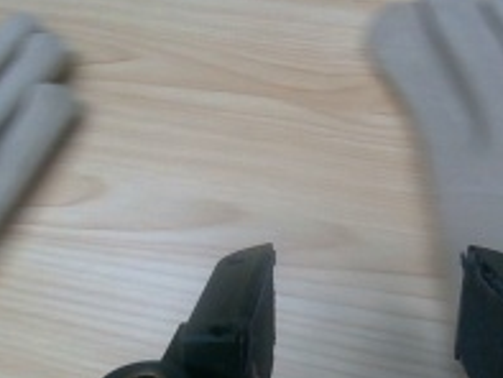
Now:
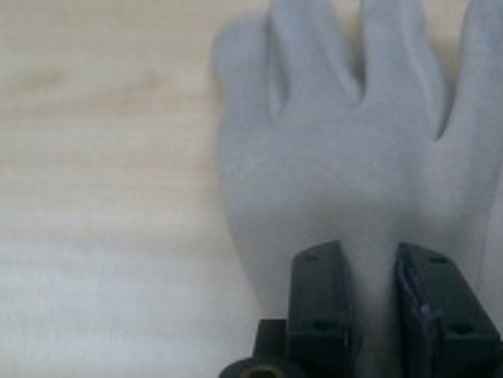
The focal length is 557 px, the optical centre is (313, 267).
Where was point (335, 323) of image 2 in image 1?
on the gripper
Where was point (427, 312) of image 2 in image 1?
on the gripper
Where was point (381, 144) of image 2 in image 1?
out of view
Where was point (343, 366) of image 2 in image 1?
on the gripper
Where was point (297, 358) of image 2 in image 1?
on the gripper
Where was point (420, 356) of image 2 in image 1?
on the gripper
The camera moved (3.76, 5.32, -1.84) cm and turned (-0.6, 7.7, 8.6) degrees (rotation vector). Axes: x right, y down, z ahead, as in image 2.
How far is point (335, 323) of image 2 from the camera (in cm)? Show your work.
Match in image 1: it moves with the camera, so can't triangulate
Depth ≈ 8.1 cm
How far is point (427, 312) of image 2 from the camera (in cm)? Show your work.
Match in image 1: it moves with the camera, so can't triangulate
Depth ≈ 8.4 cm
